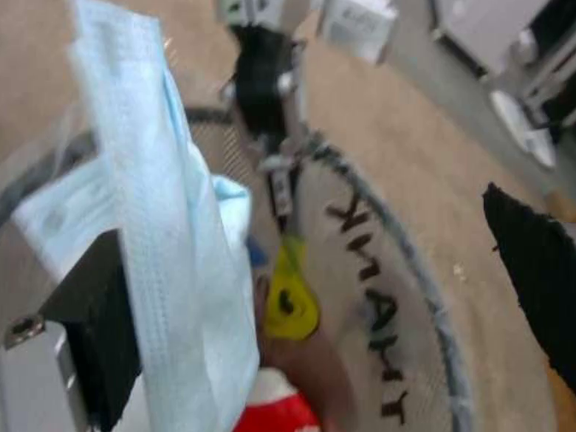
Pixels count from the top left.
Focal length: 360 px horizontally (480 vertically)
Comparing how far the spot at pixel [423, 29] and the spot at pixel [55, 5] are from the camera, the nearer is the spot at pixel [55, 5].
Between the spot at pixel [357, 31] and the spot at pixel [557, 398], the more distant from the lens is the spot at pixel [557, 398].
The direct distance between the spot at pixel [55, 5] and the spot at pixel [557, 398] works out to 119.7 centimeters.
Looking at the spot at pixel [55, 112] and the spot at pixel [342, 19], the one further back is the spot at pixel [55, 112].
From the viewpoint of this photo, the spot at pixel [493, 364] is 80.0 centimeters away.
The 3D distance between the spot at pixel [342, 19] and the spot at pixel [357, 31] comes to 1.0 centimeters.
